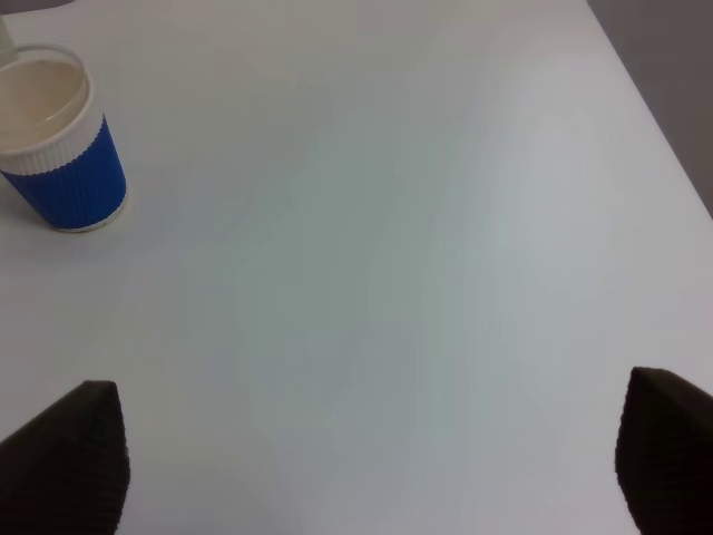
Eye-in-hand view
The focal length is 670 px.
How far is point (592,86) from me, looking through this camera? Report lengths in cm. 51.5
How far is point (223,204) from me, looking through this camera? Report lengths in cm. 46.1
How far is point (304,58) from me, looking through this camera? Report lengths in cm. 55.3
